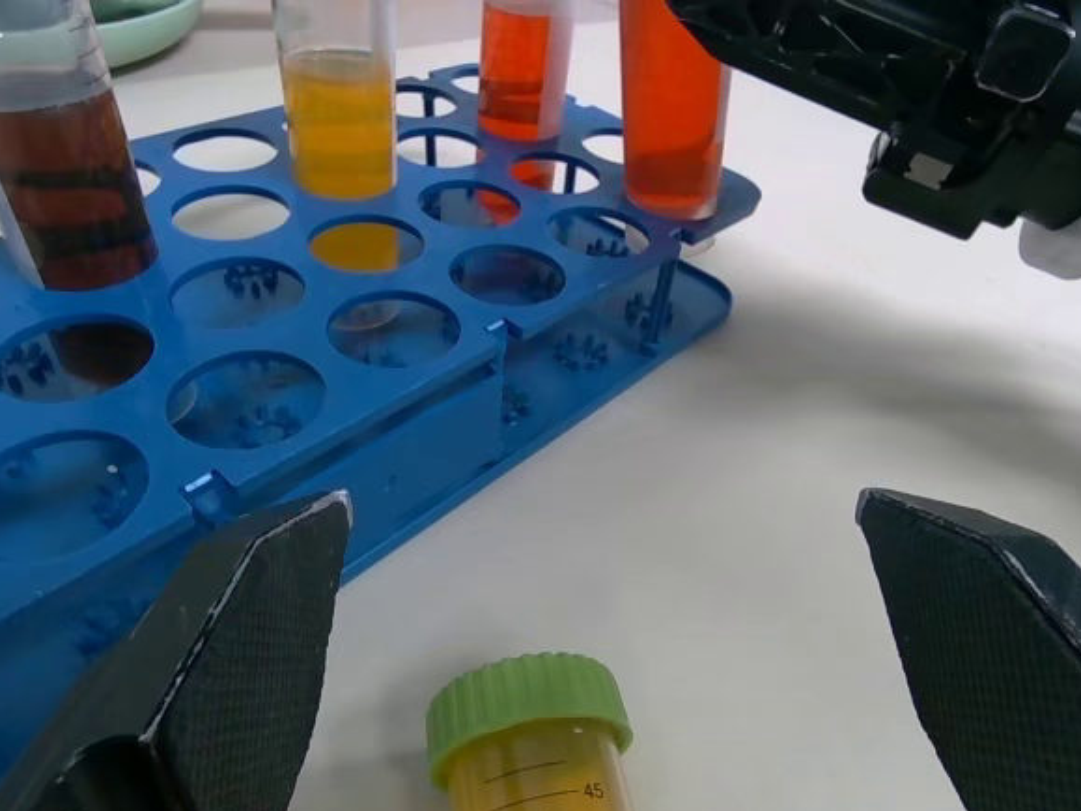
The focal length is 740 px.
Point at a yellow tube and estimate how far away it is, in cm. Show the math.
Pixel: (538, 793)
Opposite edges: (445, 792), (623, 771)
Apparent size = sqrt((623 - 445)^2 + (792 - 771)^2) = 179 px
Physical size ≈ 3.1 cm
Distance = focal length * physical size / apparent size = 740 * 3.1 / 179 = 12.8 cm
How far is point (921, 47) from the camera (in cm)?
14.7
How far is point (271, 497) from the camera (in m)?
0.140
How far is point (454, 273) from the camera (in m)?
0.190
